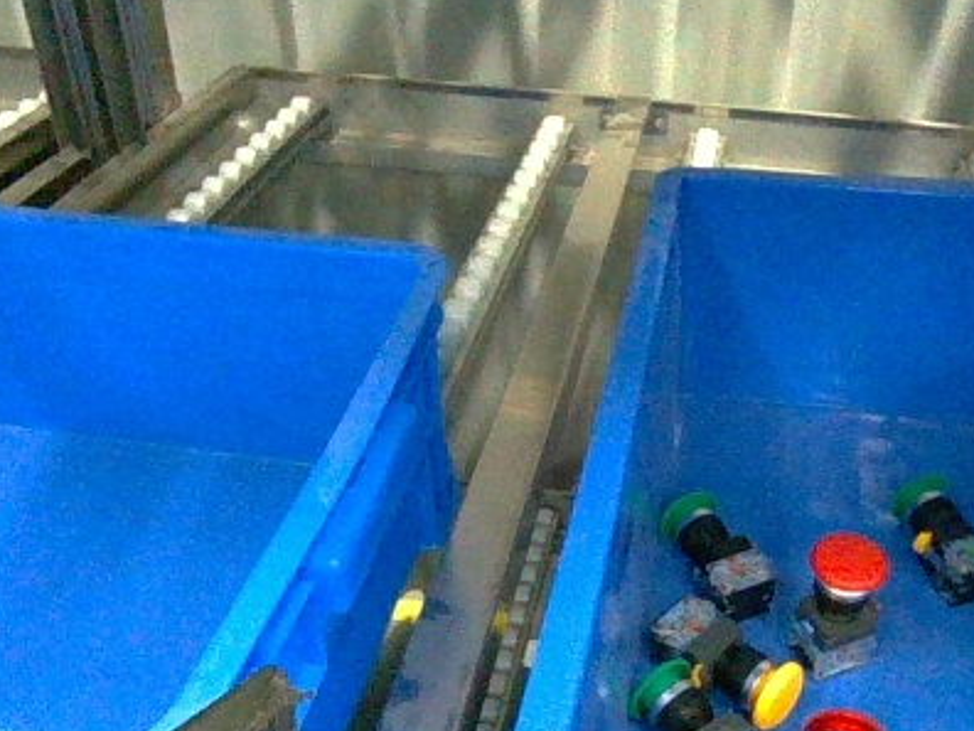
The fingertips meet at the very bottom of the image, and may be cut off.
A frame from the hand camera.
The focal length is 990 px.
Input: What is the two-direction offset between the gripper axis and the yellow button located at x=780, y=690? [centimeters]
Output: right by 7.9; down by 25.1
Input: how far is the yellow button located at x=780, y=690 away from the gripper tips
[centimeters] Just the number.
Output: 39.2
